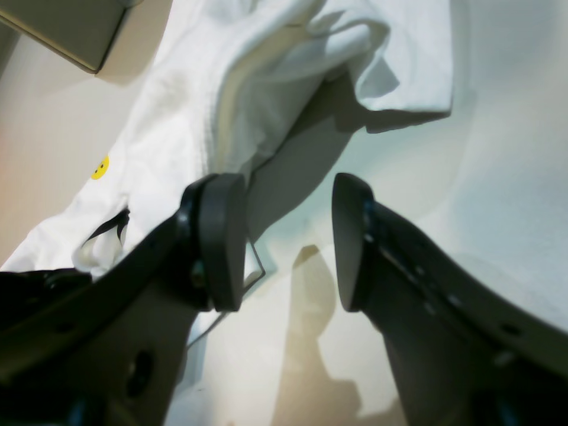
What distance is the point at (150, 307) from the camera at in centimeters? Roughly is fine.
It's 7 cm away.
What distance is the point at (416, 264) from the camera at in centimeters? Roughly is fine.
It's 7 cm away.
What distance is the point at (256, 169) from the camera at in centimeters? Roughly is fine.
It's 22 cm away.
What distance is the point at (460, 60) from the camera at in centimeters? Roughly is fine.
It's 16 cm away.
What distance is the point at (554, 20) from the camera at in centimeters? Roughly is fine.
It's 14 cm away.
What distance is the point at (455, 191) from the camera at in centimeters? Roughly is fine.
It's 14 cm away.
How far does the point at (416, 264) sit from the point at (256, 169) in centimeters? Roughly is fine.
Close to 16 cm.
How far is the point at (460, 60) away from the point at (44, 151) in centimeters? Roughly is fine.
Approximately 50 cm.
